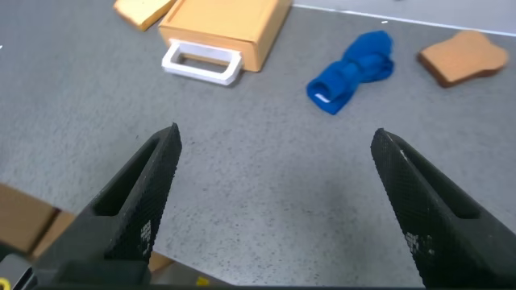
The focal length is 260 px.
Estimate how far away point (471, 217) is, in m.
0.077
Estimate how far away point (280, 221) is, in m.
0.377
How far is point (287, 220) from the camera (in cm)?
37.7
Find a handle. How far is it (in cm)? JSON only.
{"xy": [181, 47], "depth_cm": 50.2}
